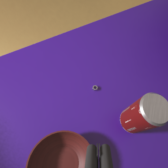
What distance separates the bowl located at (55, 162) from the camera? (in inches) 12.2
how far between the bowl located at (55, 162) and the surface at (164, 78)
(in inches) 15.2
Which of the can located at (146, 114) and the nut located at (94, 86) is at the greater distance from the camera? nut
From the camera's point of view, which is nearer: the surface at (33, 120) or the surface at (89, 1)? surface at (33, 120)
Tell me the distance between the surface at (14, 32) and the nut located at (94, 86). (in inches) 47.0
